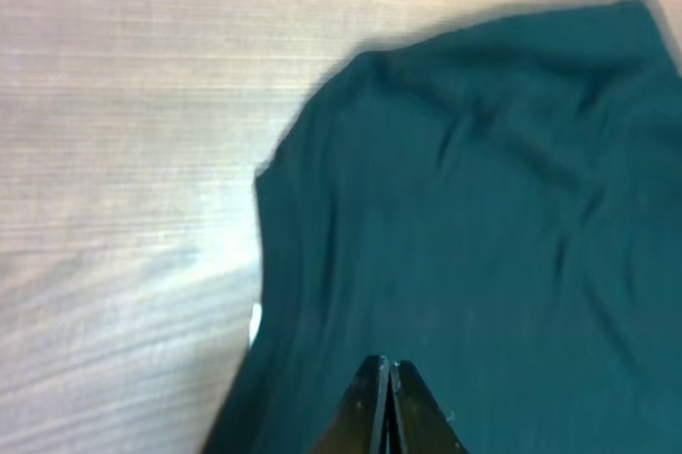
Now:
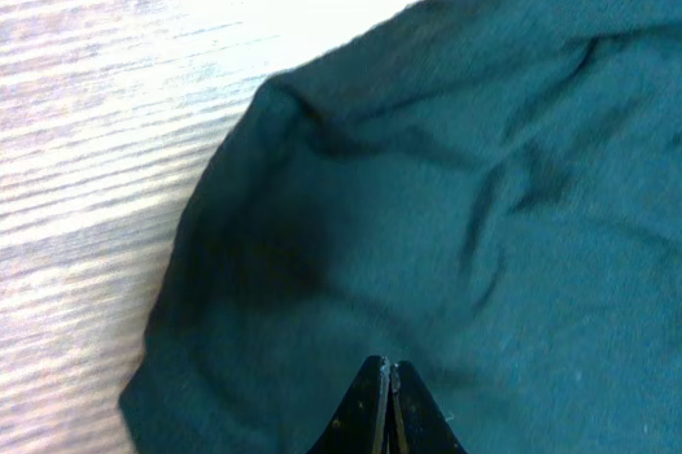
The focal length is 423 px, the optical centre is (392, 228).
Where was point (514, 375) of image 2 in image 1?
[467, 216]
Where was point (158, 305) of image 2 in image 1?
[289, 130]
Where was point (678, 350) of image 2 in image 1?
[562, 229]
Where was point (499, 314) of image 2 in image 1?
[462, 181]
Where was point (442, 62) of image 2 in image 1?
[446, 55]
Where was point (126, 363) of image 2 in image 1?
[266, 154]
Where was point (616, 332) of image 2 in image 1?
[526, 209]
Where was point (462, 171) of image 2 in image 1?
[450, 106]
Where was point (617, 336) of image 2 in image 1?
[527, 211]
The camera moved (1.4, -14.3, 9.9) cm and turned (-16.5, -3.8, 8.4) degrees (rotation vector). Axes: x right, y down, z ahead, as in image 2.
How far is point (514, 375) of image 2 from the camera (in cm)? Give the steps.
Same point in image 1: (467, 216)
Lens distortion: small
Corrected for the turn = (467, 216) rotated by (16.5, 3.8, -8.4) degrees = (489, 75)
Disparity in y = 75 - 375 = -300 px
Pixels from centre = 75 - 228 = -153 px
Depth = (focal length * move down - pixels from centre * move ahead) / disparity = (423 * (-14.3) - (-153) * 9.9) / (-300) = (-6048.9 - (-1514.7)) / (-300) = -4534.2 / (-300) = 15.1 cm
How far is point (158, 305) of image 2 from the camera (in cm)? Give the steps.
Same point in image 1: (289, 130)
Lens distortion: small
Corrected for the turn = (289, 130) rotated by (16.5, 3.8, -8.4) degrees = (285, 8)
Disparity in y = 8 - 305 = -297 px
Pixels from centre = 8 - 228 = -220 px
Depth = (focal length * move down - pixels from centre * move ahead) / disparity = (423 * (-14.3) - (-220) * 9.9) / (-297) = (-6048.9 - (-2178)) / (-297) = -3870.9 / (-297) = 13.0 cm
